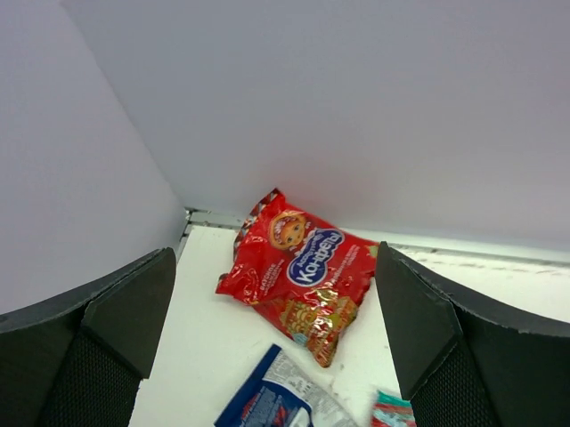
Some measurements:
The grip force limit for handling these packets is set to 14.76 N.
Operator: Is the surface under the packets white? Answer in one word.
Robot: Yes
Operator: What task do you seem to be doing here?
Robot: picking up or placing small packets
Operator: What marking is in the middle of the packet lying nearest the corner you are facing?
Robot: blue oval with white lettering
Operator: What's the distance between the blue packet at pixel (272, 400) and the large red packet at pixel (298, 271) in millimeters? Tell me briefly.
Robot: Best guess: 175 mm.
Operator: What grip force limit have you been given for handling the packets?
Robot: 14.76 N
